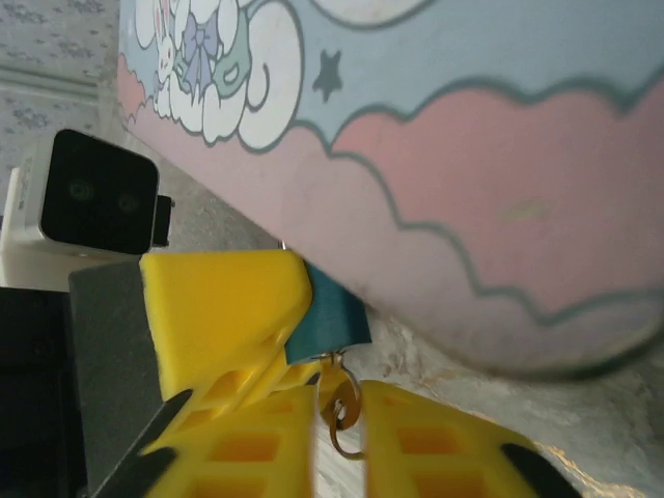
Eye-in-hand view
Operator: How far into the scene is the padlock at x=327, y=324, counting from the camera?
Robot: 9.1 cm
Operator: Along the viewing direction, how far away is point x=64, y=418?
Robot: 11.1 cm
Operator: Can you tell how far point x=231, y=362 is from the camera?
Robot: 9.0 cm
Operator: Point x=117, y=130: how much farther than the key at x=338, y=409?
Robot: 45.1 cm
